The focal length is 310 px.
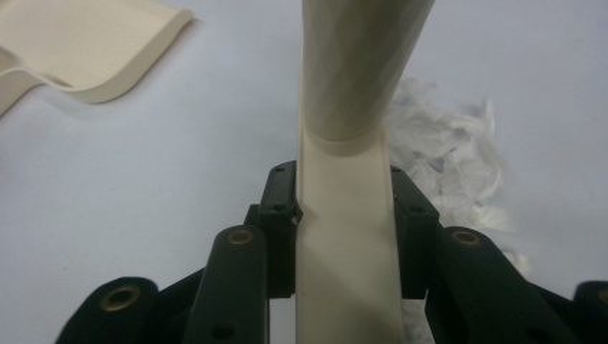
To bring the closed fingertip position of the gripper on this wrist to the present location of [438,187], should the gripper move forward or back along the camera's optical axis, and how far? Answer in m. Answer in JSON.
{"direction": "forward", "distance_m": 0.060}

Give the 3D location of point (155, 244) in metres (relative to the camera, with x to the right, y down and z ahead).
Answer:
(-0.083, 0.041, 0.176)

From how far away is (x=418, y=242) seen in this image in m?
0.079

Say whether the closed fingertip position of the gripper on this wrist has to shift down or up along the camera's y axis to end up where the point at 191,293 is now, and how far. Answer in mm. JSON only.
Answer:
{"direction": "down", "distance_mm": 18}

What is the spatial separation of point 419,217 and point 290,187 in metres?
0.037

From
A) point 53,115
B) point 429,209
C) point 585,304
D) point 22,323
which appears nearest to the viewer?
point 585,304

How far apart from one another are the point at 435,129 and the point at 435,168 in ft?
0.082

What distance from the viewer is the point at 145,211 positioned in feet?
0.603

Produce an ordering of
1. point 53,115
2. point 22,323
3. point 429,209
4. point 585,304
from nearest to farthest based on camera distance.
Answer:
1. point 585,304
2. point 429,209
3. point 22,323
4. point 53,115

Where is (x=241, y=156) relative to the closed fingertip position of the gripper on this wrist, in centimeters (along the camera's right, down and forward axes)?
(-4.7, -1.8, 8.0)

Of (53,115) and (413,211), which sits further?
(53,115)

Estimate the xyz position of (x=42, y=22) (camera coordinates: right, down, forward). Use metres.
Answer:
(-0.214, -0.124, 0.255)

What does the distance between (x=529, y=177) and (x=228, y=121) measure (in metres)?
0.181

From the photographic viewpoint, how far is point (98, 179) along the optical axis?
195 mm

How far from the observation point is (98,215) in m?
0.185

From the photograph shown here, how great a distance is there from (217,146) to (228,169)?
0.018 metres

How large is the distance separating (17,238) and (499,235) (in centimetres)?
27.4

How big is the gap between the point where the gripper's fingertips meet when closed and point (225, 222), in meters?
0.086

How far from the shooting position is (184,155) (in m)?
0.196

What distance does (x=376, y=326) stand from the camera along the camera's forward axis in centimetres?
7.4

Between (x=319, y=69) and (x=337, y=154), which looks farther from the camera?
(x=337, y=154)

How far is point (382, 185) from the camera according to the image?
0.090 meters

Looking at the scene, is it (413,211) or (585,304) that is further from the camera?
(413,211)

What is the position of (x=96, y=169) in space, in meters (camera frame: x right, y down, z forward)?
(-0.132, -0.002, 0.197)

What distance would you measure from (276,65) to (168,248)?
0.138 meters

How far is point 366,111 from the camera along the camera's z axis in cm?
7.9

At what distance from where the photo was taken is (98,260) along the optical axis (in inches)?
6.89
